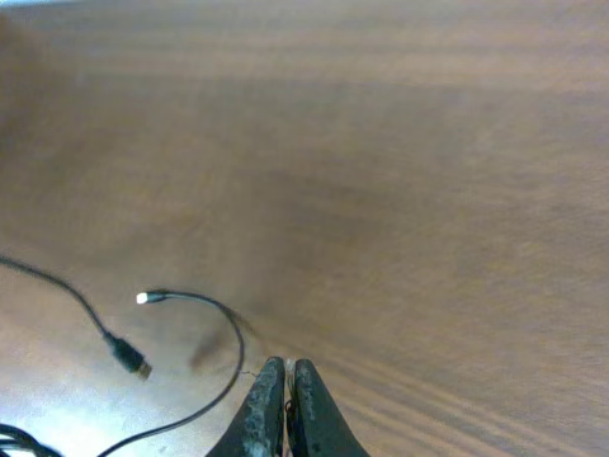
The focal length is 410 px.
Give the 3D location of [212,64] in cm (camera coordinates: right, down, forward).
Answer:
(-10.7, -19.1, 47.3)

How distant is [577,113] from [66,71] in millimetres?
630

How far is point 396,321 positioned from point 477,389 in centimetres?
6.4

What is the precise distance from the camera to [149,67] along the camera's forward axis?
0.514 metres

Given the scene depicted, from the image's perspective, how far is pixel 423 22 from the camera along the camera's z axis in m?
0.389

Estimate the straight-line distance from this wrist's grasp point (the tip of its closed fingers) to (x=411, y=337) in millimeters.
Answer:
207

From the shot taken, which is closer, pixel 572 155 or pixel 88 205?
pixel 572 155

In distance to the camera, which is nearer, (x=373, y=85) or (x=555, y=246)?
(x=555, y=246)

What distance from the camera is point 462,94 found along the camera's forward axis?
13.52 inches

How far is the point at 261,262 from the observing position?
34.6 cm

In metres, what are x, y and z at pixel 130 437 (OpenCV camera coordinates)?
(-0.140, 0.168, 0.324)

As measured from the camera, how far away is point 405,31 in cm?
39.2

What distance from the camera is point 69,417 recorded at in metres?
0.352

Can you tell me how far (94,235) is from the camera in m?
0.429

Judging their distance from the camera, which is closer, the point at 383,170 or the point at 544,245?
the point at 544,245

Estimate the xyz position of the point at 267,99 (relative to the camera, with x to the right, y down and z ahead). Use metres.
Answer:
(-0.038, -0.131, 0.419)

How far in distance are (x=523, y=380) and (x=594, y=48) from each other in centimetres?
25.6

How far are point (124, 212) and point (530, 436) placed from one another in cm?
39.5

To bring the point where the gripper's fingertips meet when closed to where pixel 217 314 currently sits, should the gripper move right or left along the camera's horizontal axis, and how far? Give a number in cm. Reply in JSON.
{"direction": "left", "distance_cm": 6.9}

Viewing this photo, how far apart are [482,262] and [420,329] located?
2.49 inches

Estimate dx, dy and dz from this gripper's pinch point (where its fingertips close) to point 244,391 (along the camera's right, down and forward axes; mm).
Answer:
(-42, 88, 213)

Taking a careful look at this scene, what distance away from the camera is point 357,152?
0.356 metres

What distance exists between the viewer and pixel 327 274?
322mm

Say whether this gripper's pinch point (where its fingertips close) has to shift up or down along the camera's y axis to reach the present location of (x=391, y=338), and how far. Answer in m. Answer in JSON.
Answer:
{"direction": "down", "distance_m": 0.041}

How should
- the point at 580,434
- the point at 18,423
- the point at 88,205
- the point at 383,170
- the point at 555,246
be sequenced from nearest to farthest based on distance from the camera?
the point at 580,434, the point at 555,246, the point at 383,170, the point at 18,423, the point at 88,205

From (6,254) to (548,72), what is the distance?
22.76 inches

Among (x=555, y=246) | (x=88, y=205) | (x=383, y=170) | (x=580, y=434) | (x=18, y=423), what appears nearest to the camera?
(x=580, y=434)
